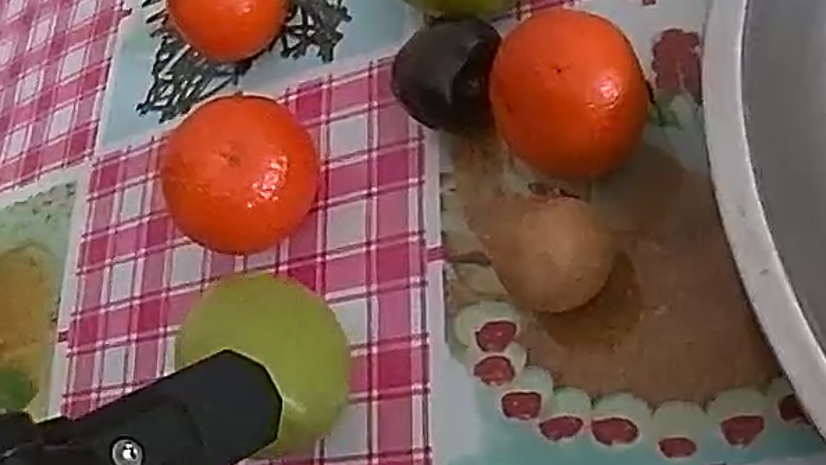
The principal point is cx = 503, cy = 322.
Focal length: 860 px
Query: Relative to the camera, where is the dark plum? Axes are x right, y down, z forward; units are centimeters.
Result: [-1.3, -6.5, 19.2]
